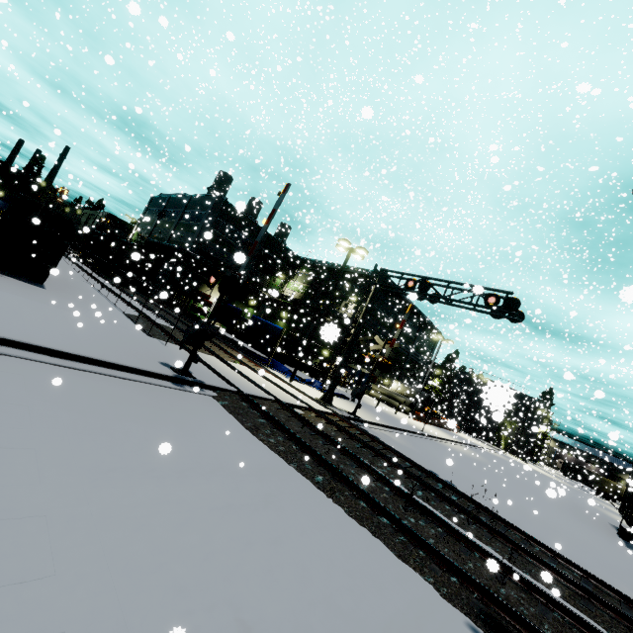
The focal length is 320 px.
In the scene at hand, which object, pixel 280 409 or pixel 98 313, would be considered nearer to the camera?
pixel 98 313

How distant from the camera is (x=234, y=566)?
13.3 ft

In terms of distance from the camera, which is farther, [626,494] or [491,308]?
[626,494]

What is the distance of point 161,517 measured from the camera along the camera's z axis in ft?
14.1

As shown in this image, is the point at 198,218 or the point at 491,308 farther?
the point at 198,218

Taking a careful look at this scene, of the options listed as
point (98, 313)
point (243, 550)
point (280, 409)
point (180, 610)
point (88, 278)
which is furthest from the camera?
point (88, 278)

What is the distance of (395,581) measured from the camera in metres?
5.28

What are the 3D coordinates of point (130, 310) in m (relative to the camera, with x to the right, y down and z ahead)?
(-11.62, -0.40, 19.72)

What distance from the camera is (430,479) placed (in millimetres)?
12945

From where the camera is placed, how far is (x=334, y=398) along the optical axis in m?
23.1

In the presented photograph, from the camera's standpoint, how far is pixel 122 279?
35.1 meters

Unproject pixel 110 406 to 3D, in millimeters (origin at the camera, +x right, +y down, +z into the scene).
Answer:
(-4418, 1918, 6781)

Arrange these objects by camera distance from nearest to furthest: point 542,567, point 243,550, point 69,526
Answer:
1. point 69,526
2. point 243,550
3. point 542,567

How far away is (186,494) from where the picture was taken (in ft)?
16.5

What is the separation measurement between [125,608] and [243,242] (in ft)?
143

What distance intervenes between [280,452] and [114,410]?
4.13 m

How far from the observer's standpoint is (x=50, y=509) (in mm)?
3641

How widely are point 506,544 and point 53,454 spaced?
11614 millimetres

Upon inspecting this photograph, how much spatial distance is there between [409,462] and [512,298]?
27.5 ft

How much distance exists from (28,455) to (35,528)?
142 cm

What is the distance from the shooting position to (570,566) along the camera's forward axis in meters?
9.70

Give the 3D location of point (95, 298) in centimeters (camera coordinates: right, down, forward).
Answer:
(-1372, -114, 1964)

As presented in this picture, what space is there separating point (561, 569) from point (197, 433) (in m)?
11.4
